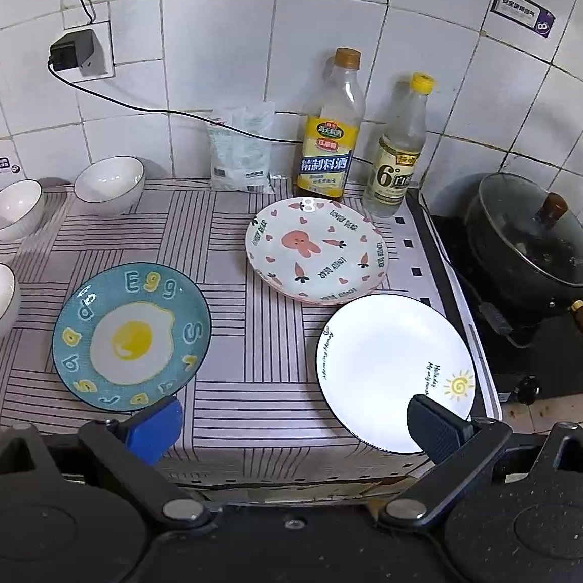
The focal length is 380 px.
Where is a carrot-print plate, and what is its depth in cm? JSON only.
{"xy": [317, 251], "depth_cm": 52.2}
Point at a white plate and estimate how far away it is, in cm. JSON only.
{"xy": [388, 349], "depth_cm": 44.2}
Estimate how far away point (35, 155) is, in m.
0.499
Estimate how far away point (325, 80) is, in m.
0.464
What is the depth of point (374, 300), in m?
0.452
